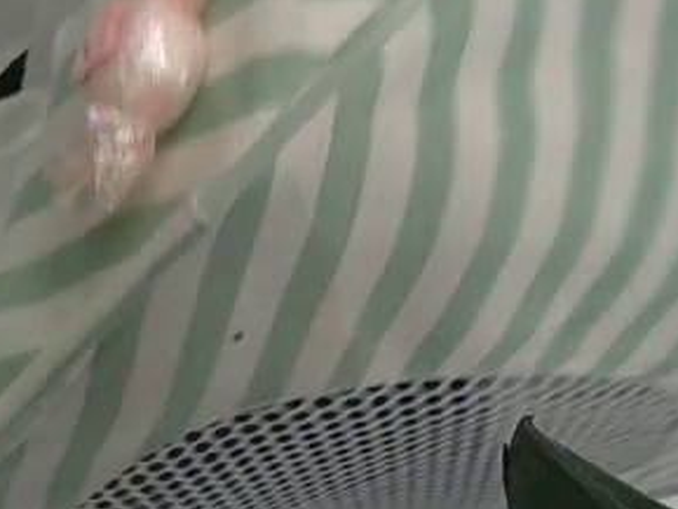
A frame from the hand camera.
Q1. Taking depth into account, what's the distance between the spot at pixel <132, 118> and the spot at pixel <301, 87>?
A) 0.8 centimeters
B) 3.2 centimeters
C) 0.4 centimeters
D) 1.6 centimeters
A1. B) 3.2 centimeters

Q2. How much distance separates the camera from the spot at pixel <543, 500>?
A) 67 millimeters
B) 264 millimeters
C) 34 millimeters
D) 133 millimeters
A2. D) 133 millimeters

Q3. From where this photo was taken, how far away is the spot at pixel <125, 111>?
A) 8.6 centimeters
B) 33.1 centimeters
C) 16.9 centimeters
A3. C) 16.9 centimeters

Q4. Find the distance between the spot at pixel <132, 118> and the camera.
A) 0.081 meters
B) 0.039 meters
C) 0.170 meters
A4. C) 0.170 meters

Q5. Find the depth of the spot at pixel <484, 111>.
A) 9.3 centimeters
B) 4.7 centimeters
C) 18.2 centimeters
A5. C) 18.2 centimeters

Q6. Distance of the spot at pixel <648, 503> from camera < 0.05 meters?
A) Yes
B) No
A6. B) No

